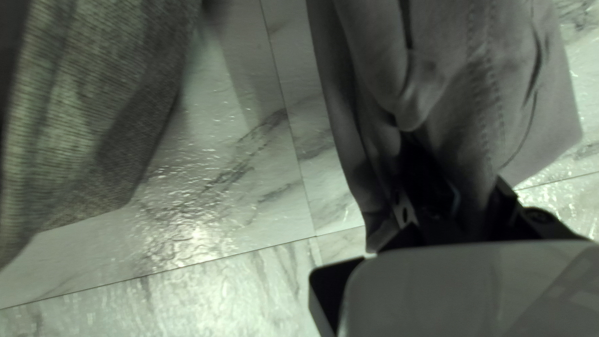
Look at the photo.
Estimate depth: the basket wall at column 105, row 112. around 15.1 centimetres
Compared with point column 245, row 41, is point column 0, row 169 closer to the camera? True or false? true
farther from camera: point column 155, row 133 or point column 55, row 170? point column 155, row 133
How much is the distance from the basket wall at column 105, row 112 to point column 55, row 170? around 3.2 centimetres
